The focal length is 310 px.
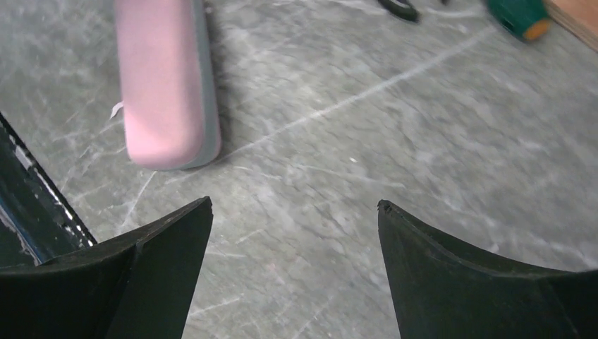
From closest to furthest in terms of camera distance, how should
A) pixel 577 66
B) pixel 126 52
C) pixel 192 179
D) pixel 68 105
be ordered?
pixel 577 66, pixel 126 52, pixel 192 179, pixel 68 105

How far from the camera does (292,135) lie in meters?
0.28

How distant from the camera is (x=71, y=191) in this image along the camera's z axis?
331mm

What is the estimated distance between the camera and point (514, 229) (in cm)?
23.4

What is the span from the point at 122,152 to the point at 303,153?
0.19 m

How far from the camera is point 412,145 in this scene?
252 millimetres

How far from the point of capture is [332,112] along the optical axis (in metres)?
0.27

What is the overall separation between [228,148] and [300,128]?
0.07m

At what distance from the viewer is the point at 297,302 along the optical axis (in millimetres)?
271

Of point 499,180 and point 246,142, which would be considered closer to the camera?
point 499,180

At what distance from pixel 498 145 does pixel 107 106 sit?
0.37m

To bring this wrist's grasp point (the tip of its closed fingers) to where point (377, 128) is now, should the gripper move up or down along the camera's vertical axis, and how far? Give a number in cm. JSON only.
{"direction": "up", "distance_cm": 5.2}

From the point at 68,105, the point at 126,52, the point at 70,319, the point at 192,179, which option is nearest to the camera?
the point at 70,319

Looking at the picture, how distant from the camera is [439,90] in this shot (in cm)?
24.8

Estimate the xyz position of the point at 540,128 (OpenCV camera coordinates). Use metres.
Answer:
(0.180, -0.030, 0.231)

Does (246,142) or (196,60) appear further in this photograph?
(246,142)

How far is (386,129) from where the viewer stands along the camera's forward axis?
25.7 centimetres

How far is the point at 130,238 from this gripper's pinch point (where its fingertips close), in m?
0.07

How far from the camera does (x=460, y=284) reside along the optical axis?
70 millimetres

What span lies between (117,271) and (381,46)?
0.25 metres

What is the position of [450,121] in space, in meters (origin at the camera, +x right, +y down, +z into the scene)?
(0.117, -0.037, 0.245)

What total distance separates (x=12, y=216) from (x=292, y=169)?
1.095ft

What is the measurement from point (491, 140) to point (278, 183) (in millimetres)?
178

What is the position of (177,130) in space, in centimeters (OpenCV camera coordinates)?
(-10.1, -3.0, 24.1)

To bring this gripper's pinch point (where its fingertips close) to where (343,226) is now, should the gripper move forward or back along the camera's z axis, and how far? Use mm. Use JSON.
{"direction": "forward", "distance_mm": 114}

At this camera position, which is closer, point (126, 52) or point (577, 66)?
point (577, 66)

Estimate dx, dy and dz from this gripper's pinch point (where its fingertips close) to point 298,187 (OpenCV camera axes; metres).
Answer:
(0.000, -0.001, 0.124)
